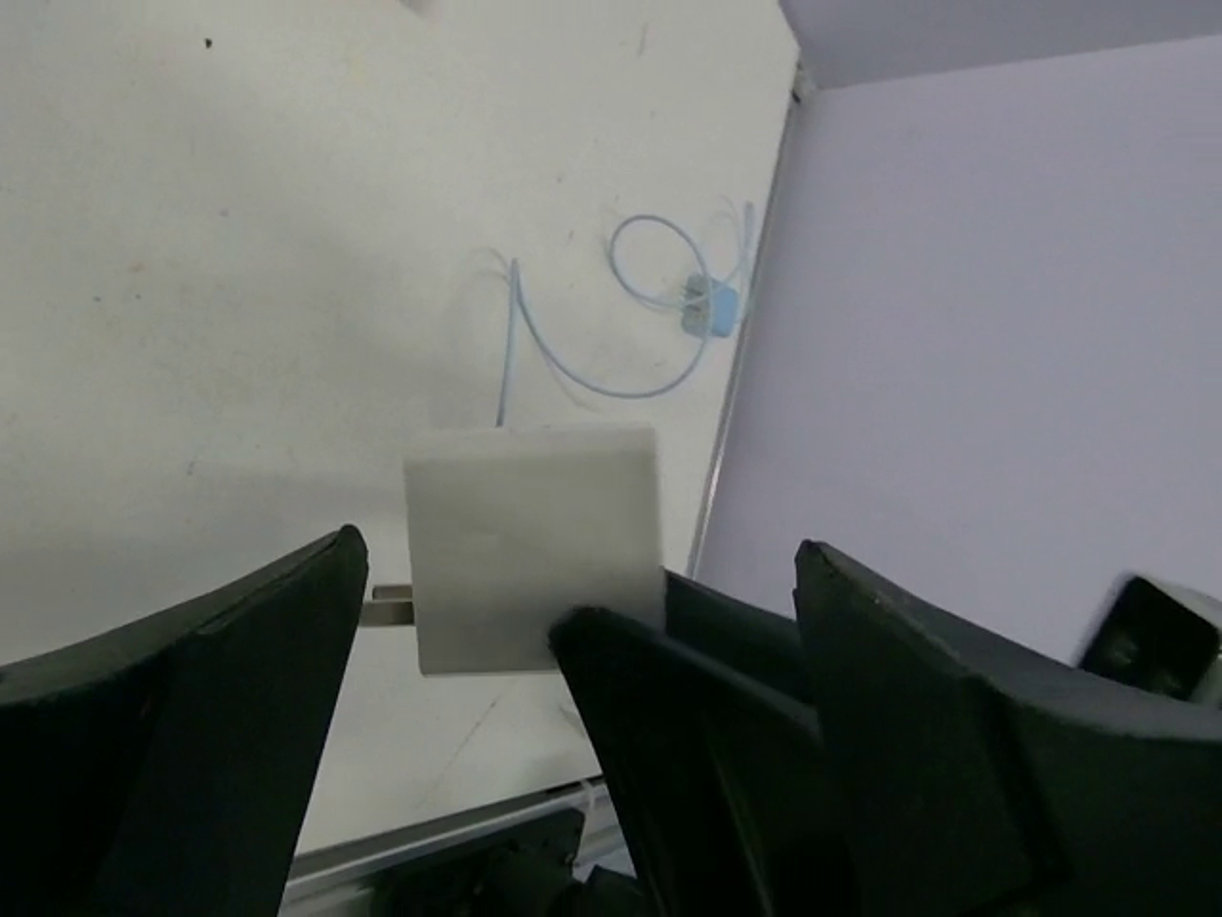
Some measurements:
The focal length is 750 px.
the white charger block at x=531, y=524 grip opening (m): 0.05
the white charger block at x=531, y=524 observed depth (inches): 6
